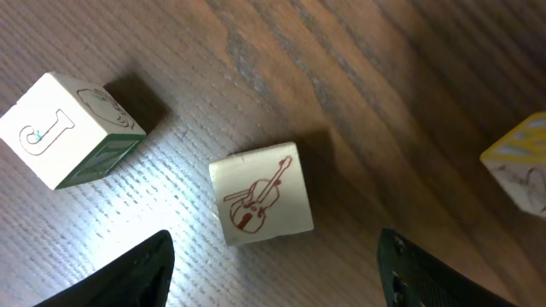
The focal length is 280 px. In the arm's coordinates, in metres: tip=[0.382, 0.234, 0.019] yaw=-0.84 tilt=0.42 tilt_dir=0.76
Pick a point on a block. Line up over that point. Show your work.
Block: pixel (71, 132)
Going straight down, the gripper lands at: (271, 228)
Offset right in the image ~ -0.068 m
Offset up in the image ~ 0.041 m
Image right, in the arm's axes = (cos(yaw), sin(yaw)) = (cos(-0.84), sin(-0.84)) = (0.667, -0.745)
Image up, in the arm's axes = (-sin(yaw), cos(yaw)) = (0.745, 0.667)
Move = offset right * image right + offset up * image up = -0.068 * (0.667, -0.745) + 0.041 * (0.745, 0.667) = (-0.015, 0.078) m
Goal = tip + move = (0.382, 0.234) + (-0.015, 0.078) = (0.367, 0.312) m
Distance to move = sqrt((-0.015)**2 + 0.078**2) = 0.079 m
Lined up before the move (within 0.02 m)? 0.079 >= 0.02, so no
